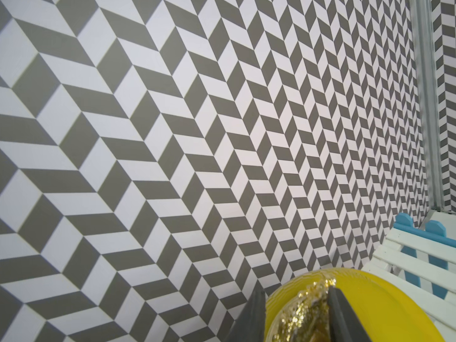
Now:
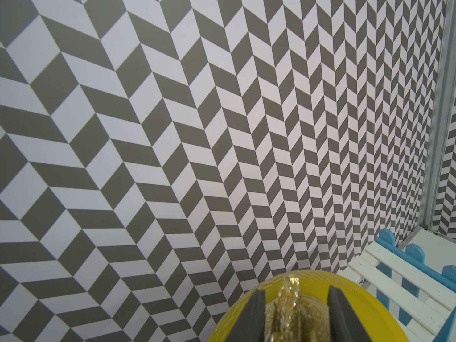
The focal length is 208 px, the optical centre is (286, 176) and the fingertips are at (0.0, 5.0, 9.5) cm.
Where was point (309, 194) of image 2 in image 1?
[320, 198]
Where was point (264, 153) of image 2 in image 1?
[271, 166]
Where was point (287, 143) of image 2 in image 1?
[290, 153]
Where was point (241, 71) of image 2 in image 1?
[238, 96]
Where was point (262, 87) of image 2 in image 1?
[259, 106]
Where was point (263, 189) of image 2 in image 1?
[276, 201]
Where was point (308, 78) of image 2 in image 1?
[298, 89]
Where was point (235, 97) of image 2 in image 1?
[236, 121]
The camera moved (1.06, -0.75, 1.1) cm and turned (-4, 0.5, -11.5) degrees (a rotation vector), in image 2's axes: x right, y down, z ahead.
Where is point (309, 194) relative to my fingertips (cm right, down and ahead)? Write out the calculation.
Match in image 1: (320, 198)
Lens distortion: small
With the camera's turn undone = (320, 198) rotated by (4, -0.5, 11.5) degrees = (314, 190)
Shift in x = 314 - 309 = 5 px, too small to triangulate
Depth by eye ≈ 34.0 cm
Right of the camera ≈ 3.8 cm
Down from the camera ≈ 2.7 cm
Offset = (right, down, depth) - fingertips = (3.8, 2.7, 34.0) - (0.0, 5.0, 9.5) = (3.8, -2.3, 24.5) cm
Is that point where the fingertips would close? no
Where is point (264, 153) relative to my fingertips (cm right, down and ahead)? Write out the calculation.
Match in image 1: (271, 166)
Lens distortion: small
With the camera's turn undone = (271, 166) rotated by (4, -0.5, 11.5) degrees = (273, 148)
Shift in x = 273 - 264 = 9 px, too small to triangulate
Depth by eye ≈ 26.9 cm
Right of the camera ≈ -2.7 cm
Down from the camera ≈ -2.9 cm
Offset = (right, down, depth) - fingertips = (-2.7, -2.9, 26.9) - (0.0, 5.0, 9.5) = (-2.7, -7.9, 17.4) cm
Is that point where the fingertips would close? no
